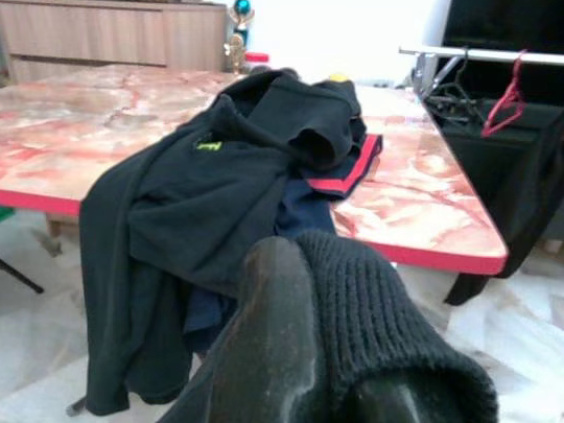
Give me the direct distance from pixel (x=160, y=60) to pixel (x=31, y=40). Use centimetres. 40.5
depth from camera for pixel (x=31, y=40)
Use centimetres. 127.0
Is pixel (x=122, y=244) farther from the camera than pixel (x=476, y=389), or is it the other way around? pixel (x=122, y=244)
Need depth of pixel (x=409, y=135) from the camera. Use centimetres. 63.4
